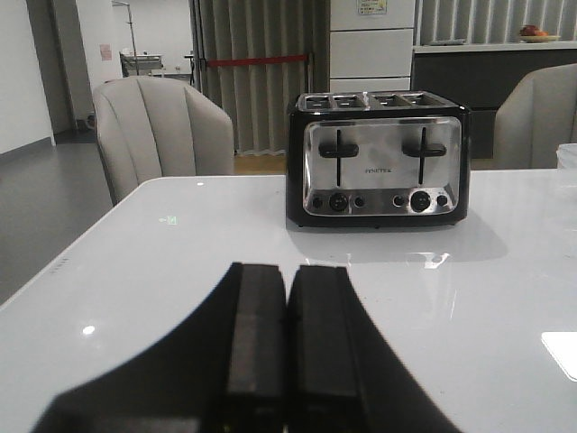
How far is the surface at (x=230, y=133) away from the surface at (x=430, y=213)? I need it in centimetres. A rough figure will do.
112 cm
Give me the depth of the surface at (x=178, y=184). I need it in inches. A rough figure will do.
35 in
